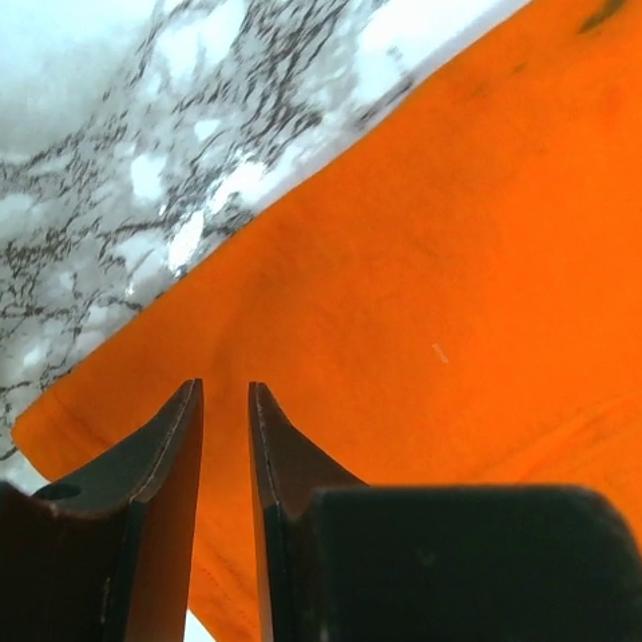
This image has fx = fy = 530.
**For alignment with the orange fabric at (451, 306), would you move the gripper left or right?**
right

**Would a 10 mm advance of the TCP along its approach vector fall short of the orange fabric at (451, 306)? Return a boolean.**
true

